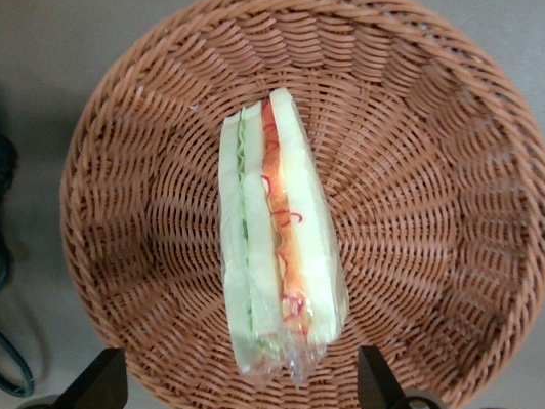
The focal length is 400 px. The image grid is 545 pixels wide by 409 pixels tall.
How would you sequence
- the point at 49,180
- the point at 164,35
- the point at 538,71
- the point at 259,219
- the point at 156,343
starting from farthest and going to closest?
the point at 49,180, the point at 156,343, the point at 538,71, the point at 164,35, the point at 259,219

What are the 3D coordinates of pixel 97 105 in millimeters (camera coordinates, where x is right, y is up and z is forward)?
(-97, 55, 229)

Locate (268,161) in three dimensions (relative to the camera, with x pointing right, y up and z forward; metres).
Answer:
(-0.002, 0.022, 0.211)

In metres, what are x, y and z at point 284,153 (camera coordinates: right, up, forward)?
(0.006, 0.027, 0.209)

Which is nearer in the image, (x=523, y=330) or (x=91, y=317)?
(x=523, y=330)

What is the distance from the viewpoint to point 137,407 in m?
0.35

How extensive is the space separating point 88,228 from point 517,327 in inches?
10.56

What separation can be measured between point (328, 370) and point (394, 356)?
5.1cm

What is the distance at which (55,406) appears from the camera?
0.11 m

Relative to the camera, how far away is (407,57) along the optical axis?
8.29 inches

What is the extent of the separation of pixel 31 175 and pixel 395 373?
306 millimetres

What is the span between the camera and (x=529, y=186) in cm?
20.1

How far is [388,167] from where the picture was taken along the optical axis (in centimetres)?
25.3

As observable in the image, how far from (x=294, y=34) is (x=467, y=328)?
8.26 inches

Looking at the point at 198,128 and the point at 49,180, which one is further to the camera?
the point at 49,180

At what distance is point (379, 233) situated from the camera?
26.3cm

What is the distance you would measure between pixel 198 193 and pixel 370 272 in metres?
0.13

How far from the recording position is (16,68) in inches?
11.41

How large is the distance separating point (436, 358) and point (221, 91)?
226 millimetres

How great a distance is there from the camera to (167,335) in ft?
0.96

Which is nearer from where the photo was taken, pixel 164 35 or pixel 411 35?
pixel 411 35

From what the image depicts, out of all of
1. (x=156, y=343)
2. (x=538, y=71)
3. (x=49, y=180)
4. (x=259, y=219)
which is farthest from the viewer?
(x=49, y=180)

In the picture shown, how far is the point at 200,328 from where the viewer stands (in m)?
0.31
